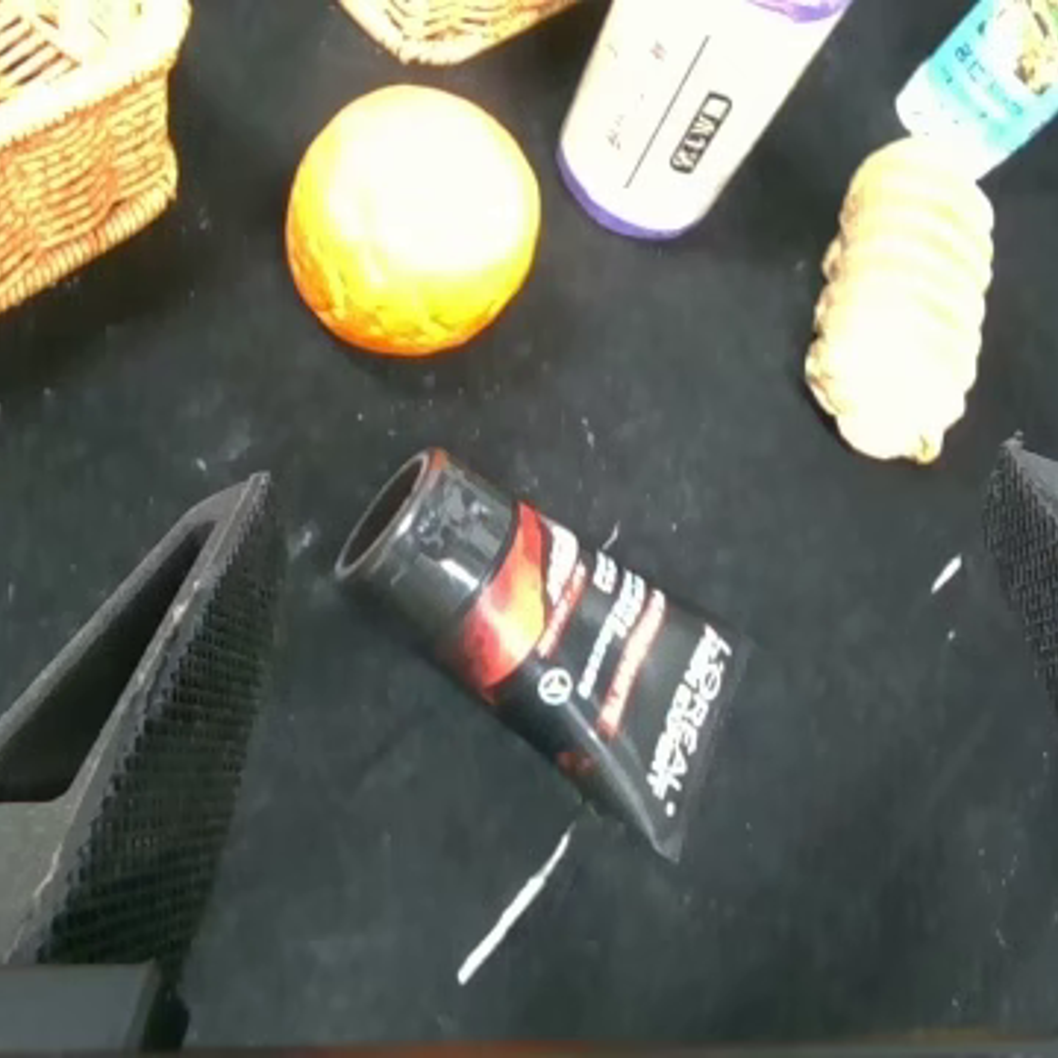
Not the length, the width: how wide is the black tube at pixel [598, 665]?
(A) 5.4 cm (B) 8.8 cm (C) 14.3 cm (D) 23.4 cm
Answer:
A
From the image, estimate how long the black tube at pixel [598, 665] really is.
(A) 3.8 cm (B) 2.1 cm (C) 12.7 cm (D) 7.0 cm
Answer:
C
How far is the black tube at pixel [598, 665] from where the picture was taken?
(A) 13.1 cm (B) 6.6 cm (C) 26.4 cm (D) 3.3 cm
Answer:
C
